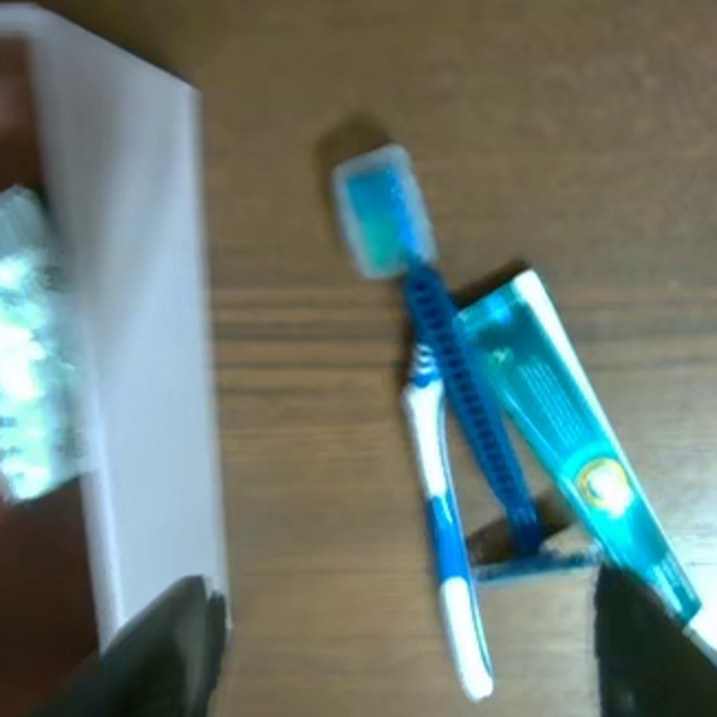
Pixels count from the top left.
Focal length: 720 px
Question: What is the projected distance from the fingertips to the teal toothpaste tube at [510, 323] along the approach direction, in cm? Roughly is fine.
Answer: approximately 14 cm

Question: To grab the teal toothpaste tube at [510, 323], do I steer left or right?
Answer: right

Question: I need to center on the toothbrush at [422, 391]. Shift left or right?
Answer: right

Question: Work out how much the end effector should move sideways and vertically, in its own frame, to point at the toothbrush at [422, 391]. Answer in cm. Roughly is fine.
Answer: right by 1 cm and down by 4 cm

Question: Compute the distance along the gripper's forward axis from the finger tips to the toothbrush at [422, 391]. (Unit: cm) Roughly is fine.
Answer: approximately 14 cm

